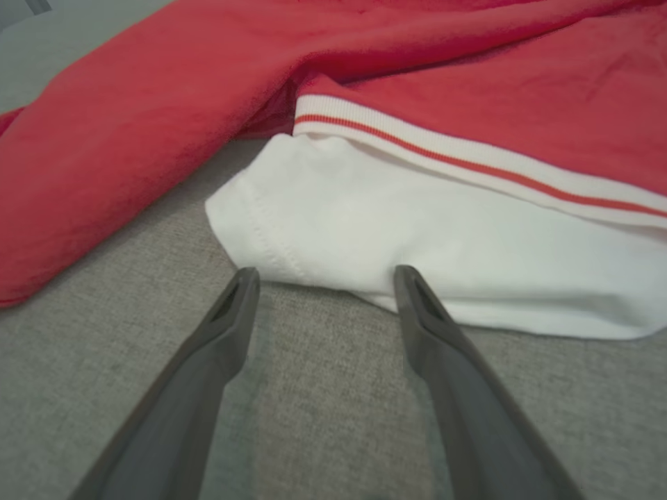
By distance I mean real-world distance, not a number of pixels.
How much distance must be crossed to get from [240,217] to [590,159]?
12.4 cm

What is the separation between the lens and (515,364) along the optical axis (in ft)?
0.319

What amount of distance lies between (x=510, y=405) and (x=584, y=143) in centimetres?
11.3

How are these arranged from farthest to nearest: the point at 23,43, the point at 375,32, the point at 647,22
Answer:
the point at 23,43, the point at 647,22, the point at 375,32

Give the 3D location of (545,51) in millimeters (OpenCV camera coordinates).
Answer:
(104, -98, 170)

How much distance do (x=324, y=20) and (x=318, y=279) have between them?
0.581 ft

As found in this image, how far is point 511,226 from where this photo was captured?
0.112 metres

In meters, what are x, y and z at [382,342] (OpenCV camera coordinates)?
(0.014, 0.028, 0.103)

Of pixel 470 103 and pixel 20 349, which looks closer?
pixel 20 349

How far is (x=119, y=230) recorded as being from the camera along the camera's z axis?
13.6 centimetres

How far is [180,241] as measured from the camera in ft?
0.425

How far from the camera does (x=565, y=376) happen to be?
0.311ft

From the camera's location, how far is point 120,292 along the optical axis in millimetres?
120

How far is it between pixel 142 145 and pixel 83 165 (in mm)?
24

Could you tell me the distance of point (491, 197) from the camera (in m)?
0.120

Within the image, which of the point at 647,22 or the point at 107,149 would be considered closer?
the point at 107,149

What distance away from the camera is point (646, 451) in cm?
8.4

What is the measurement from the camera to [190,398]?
2.54 inches

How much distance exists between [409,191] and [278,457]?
9.1 cm

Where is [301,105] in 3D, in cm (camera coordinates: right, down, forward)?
(-1.3, -5.6, 13.2)

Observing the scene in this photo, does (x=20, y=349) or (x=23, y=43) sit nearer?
(x=20, y=349)

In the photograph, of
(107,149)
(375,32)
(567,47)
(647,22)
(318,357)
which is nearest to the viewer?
(318,357)

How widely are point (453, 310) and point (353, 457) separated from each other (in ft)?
0.160
